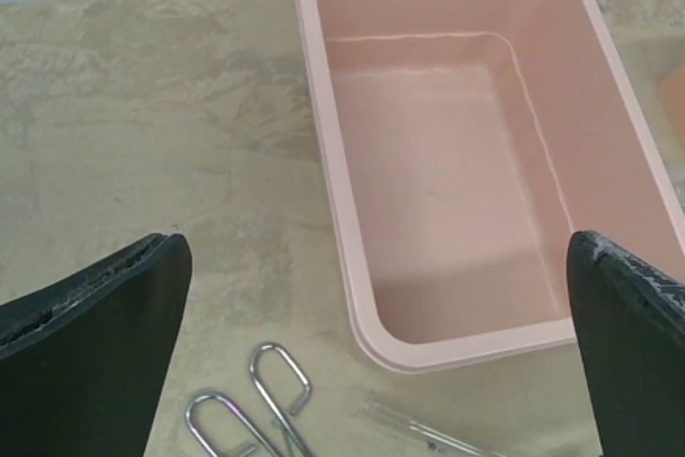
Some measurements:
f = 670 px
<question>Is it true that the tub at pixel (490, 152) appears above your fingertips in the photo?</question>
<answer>yes</answer>
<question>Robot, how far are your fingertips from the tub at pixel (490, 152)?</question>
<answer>0.428 m</answer>
